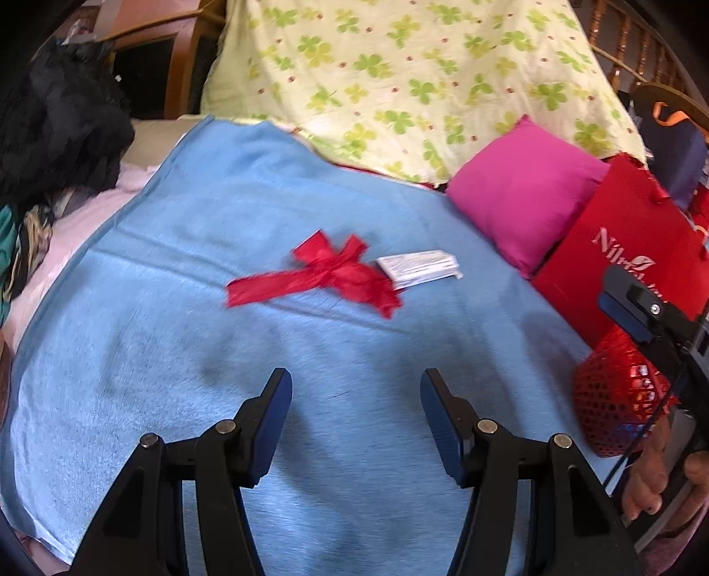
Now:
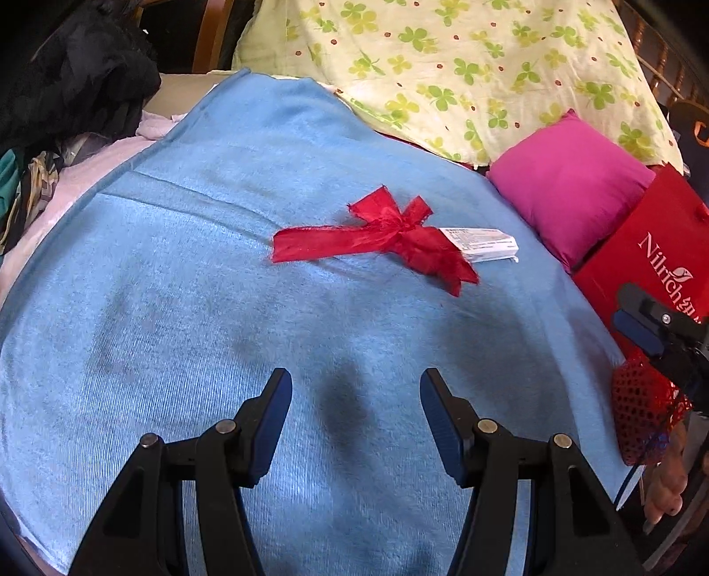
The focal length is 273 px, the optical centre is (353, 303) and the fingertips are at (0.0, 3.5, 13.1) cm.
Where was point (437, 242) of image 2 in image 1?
[364, 276]
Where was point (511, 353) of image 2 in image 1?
[446, 366]
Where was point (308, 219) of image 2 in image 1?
[261, 264]
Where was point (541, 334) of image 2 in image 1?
[482, 345]
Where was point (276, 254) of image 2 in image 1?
[231, 299]
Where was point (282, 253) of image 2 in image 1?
[235, 299]
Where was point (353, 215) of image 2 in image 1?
[296, 258]
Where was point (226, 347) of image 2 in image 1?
[196, 372]
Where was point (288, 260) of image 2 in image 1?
[241, 304]
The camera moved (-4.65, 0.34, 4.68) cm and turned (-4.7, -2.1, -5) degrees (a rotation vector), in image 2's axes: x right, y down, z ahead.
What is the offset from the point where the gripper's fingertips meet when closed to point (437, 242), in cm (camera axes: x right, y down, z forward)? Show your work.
In image 1: (364, 276)
Lens distortion: too large to triangulate
Estimated depth ≈ 21.6 cm
Right of the camera ≈ 7.0 cm
Down from the camera ≈ -5.1 cm
From the fingertips = (right, down, depth) - fingertips = (7.0, -5.1, 21.6) - (0.0, 3.5, 13.1) = (7.0, -8.6, 8.5) cm
If I closed now, would that point be between the fingertips? no
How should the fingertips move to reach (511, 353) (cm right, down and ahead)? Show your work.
In image 1: (446, 366)
Lens distortion: too large to triangulate
Estimated depth ≈ 21.2 cm
Right of the camera ≈ 14.2 cm
Down from the camera ≈ 4.4 cm
From the fingertips = (right, down, depth) - fingertips = (14.2, 4.4, 21.2) - (0.0, 3.5, 13.1) = (14.2, 0.9, 8.1) cm
If I closed now, would that point be between the fingertips? no
